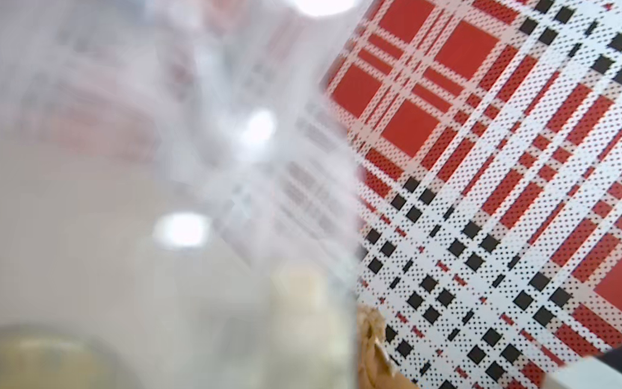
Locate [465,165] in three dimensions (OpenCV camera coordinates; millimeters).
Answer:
(233, -41, 646)

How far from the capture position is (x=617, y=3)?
0.599 m

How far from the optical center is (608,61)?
59.8 centimetres

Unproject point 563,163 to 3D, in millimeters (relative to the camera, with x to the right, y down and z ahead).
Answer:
(352, -41, 605)

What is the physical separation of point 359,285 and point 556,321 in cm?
27.4

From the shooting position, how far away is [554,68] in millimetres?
618

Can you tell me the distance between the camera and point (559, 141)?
1.998ft

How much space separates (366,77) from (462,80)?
0.151 m

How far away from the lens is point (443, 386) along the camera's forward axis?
63.8 cm

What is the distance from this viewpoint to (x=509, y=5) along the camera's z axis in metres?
0.643

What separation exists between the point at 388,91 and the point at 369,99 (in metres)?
0.034

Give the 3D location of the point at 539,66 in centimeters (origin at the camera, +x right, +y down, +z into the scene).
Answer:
(33.0, -17.5, 62.3)

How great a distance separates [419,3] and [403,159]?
0.243 m

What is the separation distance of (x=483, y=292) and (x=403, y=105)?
29.6 centimetres

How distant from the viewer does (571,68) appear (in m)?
0.611

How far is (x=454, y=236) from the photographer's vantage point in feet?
2.117

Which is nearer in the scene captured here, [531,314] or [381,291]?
[531,314]

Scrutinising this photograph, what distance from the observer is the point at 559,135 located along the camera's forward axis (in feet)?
2.000

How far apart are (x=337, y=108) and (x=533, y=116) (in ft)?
0.969
